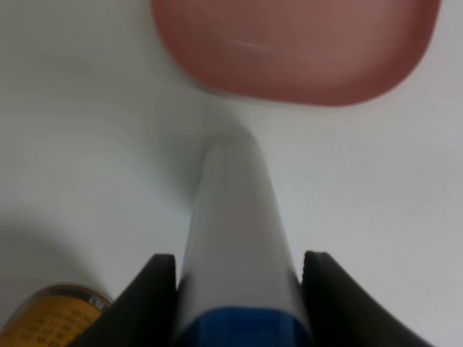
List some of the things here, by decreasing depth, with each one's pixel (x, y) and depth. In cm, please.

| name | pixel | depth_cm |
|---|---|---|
| pink plastic tray | [319, 52] | 22.0 |
| orange can | [56, 315] | 20.6 |

